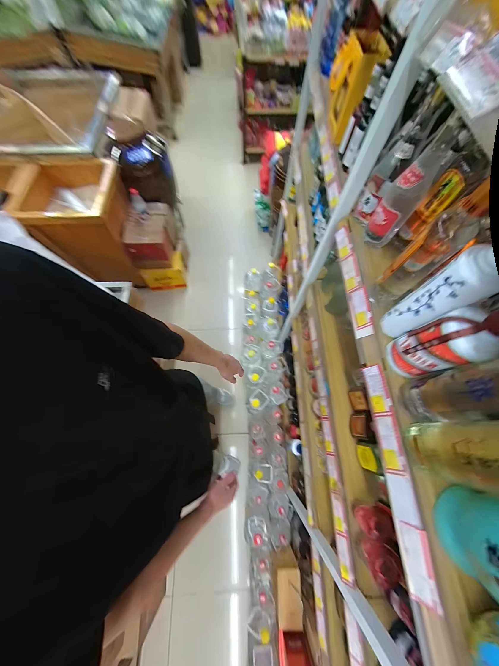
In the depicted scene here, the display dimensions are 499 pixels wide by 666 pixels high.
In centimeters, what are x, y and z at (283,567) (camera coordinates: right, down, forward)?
(16.2, 113.0, 102.7)

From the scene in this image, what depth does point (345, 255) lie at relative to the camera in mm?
549

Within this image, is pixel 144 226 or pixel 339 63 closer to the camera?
pixel 339 63

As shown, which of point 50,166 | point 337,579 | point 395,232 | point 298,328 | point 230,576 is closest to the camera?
point 395,232

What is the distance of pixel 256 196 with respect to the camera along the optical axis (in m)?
2.156

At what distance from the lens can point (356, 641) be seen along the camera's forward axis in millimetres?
482

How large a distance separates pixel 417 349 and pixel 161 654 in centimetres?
245.1

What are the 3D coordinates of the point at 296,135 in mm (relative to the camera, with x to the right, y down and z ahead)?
(315, -1315, 1418)

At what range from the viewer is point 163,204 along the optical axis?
160.8 cm

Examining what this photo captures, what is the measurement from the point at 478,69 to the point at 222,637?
252.0 cm

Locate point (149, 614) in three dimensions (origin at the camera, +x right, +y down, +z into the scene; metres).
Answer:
(-0.467, 1.312, 0.996)

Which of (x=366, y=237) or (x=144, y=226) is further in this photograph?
(x=144, y=226)

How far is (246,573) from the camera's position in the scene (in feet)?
5.329

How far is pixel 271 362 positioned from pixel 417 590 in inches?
44.04

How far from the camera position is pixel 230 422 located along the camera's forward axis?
59.58 inches

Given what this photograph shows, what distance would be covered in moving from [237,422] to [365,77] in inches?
65.23

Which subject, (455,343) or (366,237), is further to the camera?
(366,237)

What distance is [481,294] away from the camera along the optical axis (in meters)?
0.282

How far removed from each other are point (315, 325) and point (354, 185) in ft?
1.403

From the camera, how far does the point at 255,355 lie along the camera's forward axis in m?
1.430

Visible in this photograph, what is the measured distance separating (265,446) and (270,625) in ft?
2.407

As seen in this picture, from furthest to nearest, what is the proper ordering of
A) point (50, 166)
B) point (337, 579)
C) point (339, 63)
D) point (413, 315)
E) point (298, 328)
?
point (50, 166), point (298, 328), point (339, 63), point (337, 579), point (413, 315)

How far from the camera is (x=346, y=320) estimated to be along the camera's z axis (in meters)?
0.776
